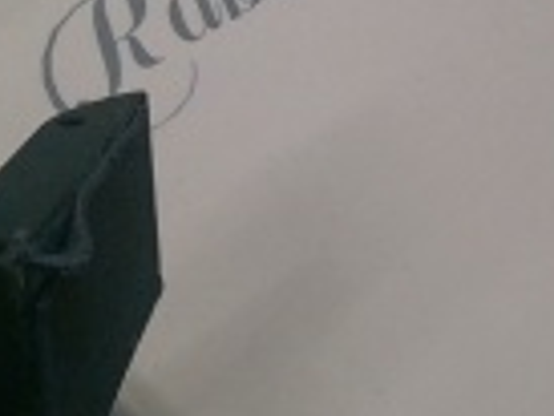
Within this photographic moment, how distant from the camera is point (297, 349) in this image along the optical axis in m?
0.15

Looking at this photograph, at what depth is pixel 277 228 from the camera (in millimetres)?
163

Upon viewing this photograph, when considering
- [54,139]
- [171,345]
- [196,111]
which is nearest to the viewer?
[54,139]

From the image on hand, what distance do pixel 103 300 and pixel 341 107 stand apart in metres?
0.10

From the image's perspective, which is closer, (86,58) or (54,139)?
(54,139)

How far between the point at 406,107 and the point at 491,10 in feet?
0.13

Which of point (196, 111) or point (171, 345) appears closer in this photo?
point (171, 345)

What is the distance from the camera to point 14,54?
16.8cm

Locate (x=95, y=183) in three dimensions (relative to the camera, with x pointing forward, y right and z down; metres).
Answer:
(0.083, -0.017, -0.002)

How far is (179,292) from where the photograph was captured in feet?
0.50

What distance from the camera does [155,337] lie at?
148 mm

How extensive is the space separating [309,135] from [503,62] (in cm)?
5.3

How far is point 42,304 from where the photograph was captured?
0.234 ft

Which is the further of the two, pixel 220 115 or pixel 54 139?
pixel 220 115

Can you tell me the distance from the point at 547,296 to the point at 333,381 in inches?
1.89

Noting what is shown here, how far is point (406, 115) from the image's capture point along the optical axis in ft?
0.60

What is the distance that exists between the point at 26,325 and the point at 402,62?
0.13m

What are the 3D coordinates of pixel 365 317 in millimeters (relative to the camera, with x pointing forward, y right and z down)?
(159, 16, 19)

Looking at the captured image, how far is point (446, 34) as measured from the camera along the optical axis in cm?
19.6

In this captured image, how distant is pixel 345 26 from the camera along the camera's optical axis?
190 millimetres

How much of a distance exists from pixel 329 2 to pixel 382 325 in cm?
7.5

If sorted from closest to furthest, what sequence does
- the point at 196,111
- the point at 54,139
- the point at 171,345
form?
the point at 54,139, the point at 171,345, the point at 196,111

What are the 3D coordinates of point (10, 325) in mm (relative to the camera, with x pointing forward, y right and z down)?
(71, -20, 9)
